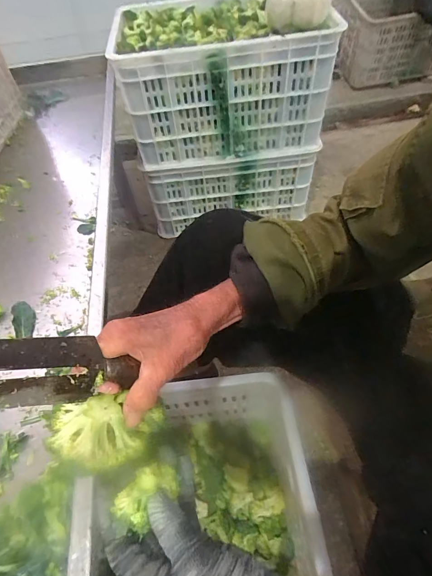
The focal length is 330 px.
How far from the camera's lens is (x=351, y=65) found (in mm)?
1521

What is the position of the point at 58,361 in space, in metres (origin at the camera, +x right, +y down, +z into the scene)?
(-0.130, 0.061, 0.270)

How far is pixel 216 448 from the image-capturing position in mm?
613

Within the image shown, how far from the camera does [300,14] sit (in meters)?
0.742

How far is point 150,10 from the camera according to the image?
0.882 meters

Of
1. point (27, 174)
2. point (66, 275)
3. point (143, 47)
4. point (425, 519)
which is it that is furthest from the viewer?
point (143, 47)

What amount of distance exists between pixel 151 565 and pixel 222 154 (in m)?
0.897

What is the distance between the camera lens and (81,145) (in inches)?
30.53

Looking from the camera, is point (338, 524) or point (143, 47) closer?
point (338, 524)

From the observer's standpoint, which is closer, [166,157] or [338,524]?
[338,524]

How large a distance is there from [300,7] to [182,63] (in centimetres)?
26.7

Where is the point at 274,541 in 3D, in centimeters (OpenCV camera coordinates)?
(9.9, 43.2, 54.9)

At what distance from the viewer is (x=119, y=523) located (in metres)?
0.253

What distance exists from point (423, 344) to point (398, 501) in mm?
201

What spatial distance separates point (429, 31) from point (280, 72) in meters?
1.087

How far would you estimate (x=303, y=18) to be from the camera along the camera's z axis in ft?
2.441

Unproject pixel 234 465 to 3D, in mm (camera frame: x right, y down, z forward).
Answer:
(35, 334, 610)

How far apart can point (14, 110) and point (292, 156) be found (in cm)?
70.6

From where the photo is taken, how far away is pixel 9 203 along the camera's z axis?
66.8 cm

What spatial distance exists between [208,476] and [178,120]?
804mm

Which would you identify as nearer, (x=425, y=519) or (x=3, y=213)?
(x=425, y=519)

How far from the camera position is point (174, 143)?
0.897m

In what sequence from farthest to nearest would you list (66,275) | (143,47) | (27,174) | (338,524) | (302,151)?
(302,151), (143,47), (27,174), (338,524), (66,275)
